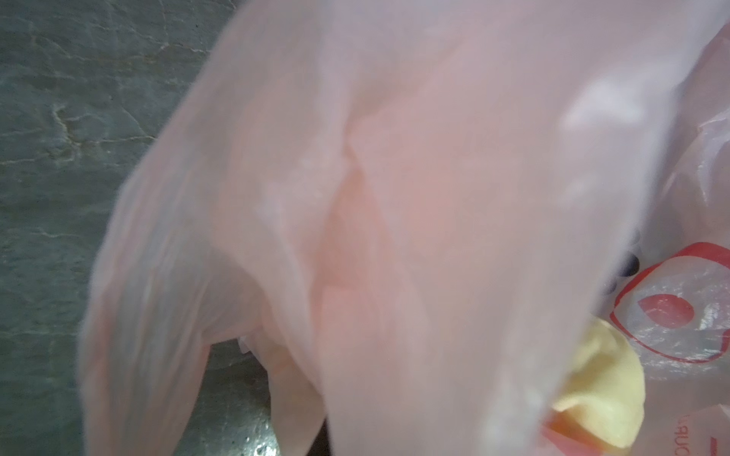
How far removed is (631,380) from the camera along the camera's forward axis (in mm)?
106

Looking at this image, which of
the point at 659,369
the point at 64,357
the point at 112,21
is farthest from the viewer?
the point at 659,369

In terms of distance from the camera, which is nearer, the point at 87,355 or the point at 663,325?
the point at 87,355

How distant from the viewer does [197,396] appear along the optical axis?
0.335ft

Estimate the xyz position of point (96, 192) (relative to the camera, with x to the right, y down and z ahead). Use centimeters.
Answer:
(-10.6, -0.9, 10.1)

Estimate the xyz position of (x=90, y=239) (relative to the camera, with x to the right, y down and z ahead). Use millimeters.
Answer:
(-105, 8, 97)

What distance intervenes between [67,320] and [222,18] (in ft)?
0.46

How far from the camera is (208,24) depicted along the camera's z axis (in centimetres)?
12.9

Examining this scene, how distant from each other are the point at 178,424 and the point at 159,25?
0.531 ft

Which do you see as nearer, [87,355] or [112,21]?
[87,355]

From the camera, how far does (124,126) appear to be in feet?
0.35

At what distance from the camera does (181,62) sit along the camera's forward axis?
0.12 metres

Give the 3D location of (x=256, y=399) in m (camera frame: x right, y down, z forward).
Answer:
(-0.047, 0.073, 0.110)

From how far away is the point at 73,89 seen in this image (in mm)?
103

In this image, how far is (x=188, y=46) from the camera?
123mm

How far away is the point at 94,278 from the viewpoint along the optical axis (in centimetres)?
9.6

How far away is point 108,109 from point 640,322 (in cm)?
29.0

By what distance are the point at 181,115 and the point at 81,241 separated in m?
0.06

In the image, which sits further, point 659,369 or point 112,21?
point 659,369

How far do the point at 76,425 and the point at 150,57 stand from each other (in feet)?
0.45

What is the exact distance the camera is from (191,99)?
12.0 cm

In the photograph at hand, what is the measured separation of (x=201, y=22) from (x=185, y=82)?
0.03 meters

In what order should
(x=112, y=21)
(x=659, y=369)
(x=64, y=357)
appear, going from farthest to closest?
(x=659, y=369) → (x=112, y=21) → (x=64, y=357)
